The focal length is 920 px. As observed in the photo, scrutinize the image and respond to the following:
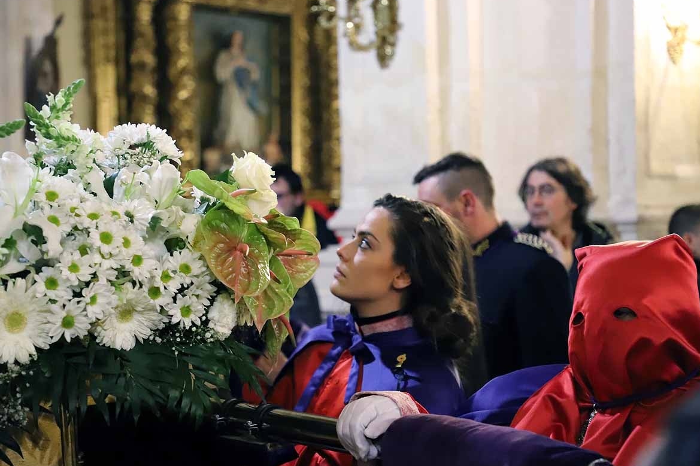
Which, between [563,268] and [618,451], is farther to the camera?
[563,268]

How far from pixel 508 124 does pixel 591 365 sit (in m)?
3.73

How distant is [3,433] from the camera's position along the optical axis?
5.09ft

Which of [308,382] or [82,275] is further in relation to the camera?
[308,382]

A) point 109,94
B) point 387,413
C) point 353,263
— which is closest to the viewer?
point 387,413

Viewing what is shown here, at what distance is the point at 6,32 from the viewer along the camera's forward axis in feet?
26.1

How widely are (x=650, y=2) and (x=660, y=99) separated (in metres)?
0.50

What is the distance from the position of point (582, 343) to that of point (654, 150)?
3.32 metres

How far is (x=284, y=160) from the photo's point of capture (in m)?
10.5

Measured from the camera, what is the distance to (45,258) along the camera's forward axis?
1.58m

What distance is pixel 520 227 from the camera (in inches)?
204

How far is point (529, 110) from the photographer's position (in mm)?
5303

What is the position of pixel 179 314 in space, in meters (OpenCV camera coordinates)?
(-0.30, 0.15, 1.64)

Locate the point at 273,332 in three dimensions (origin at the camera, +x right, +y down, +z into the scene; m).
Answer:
(-0.16, 0.20, 1.89)

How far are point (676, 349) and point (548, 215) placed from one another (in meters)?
2.74

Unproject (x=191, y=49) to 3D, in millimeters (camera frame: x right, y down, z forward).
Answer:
(-1655, -1925, 9651)

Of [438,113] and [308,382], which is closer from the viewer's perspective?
[308,382]

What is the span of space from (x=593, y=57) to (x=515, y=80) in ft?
1.61

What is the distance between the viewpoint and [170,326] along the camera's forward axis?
1.71 meters

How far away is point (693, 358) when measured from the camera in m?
1.73

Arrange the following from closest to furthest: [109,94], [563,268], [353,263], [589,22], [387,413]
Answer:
[387,413] < [353,263] < [563,268] < [589,22] < [109,94]

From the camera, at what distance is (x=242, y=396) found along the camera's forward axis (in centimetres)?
274

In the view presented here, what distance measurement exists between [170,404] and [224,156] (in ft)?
27.6
